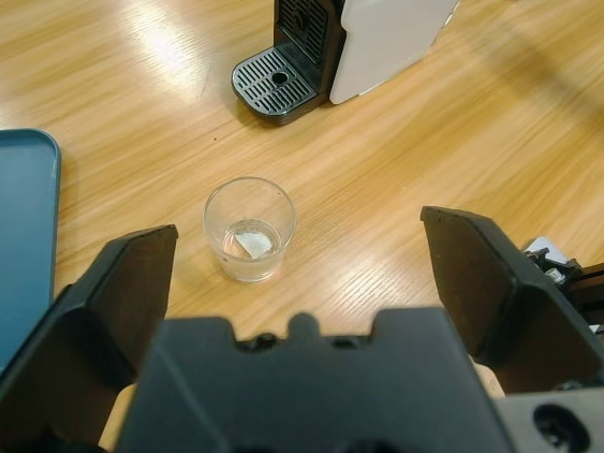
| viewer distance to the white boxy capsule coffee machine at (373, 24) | 321 millimeters |
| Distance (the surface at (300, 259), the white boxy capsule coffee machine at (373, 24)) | 238 millimeters |
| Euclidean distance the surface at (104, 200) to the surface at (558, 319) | 362 millimeters |
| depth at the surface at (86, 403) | 72 millimeters |
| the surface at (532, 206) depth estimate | 400 millimeters |
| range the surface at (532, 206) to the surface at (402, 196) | 168 millimeters |
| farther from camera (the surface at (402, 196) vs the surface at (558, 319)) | the surface at (402, 196) |
